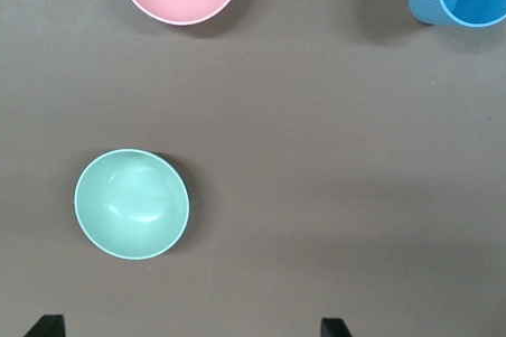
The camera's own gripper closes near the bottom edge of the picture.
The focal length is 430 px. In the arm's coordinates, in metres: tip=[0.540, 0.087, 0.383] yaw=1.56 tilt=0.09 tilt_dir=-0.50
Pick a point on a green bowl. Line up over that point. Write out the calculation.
Green bowl: at (131, 206)
Going straight down, the gripper lands at: (227, 156)
Error right in the image ≈ -0.123 m
Error up in the image ≈ -0.063 m
Image right, in the arm's axes = (cos(yaw), sin(yaw)) = (cos(1.56), sin(1.56)) = (0.011, 1.000)
Image up, in the arm's axes = (-sin(yaw), cos(yaw)) = (-1.000, 0.011)
Move = error right × image right + error up × image up = -0.123 × (0.011, 1.000) + (-0.063) × (-1.000, 0.011) = (0.062, -0.124) m
New position = tip + move = (0.540, 0.087) + (0.062, -0.124) = (0.602, -0.037) m
Length of the move = √(0.062² + (-0.124)²) = 0.139 m
Lined up to begin with (within 0.02 m)? 0.139 ≥ 0.02, so no
